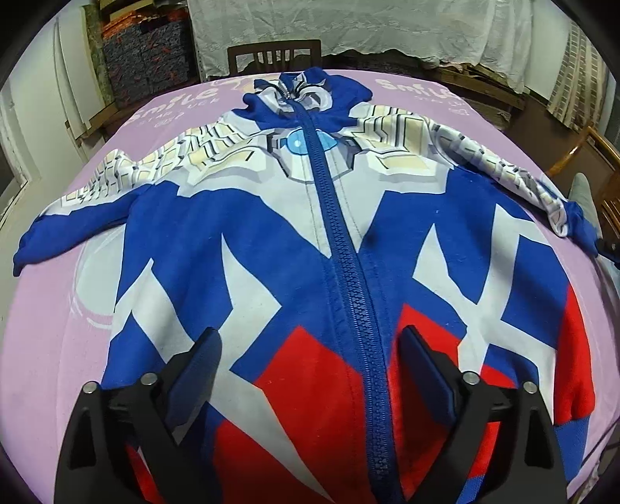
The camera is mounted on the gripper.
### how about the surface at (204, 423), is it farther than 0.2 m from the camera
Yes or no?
No

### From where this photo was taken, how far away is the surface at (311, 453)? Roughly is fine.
8 cm

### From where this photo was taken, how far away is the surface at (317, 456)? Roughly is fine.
8 cm

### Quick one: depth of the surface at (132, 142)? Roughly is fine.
29 cm

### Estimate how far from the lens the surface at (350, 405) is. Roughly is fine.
9 cm

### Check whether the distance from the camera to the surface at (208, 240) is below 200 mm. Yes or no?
Yes

